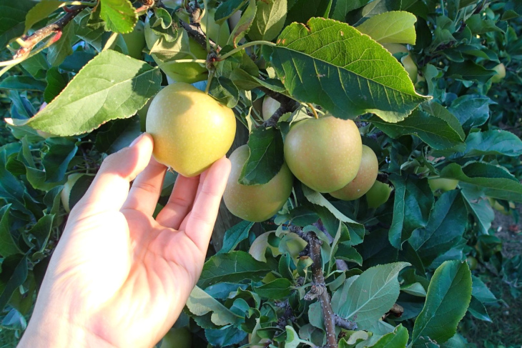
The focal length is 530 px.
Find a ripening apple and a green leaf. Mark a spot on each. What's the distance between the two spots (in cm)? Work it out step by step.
Ripening apple: at (189, 128), depth ≈ 36.3 cm
Green leaf: at (342, 71), depth ≈ 33.4 cm
Gap in the image plane ≈ 10.6 cm
Depth gap = 36.3 - 33.4 = 2.9 cm
Total distance = √(gap in the image plane² + depth gap²) = √(10.6² + 2.9²) = 11.0 cm
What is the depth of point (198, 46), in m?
0.387
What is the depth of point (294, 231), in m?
0.491
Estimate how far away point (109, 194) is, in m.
0.397
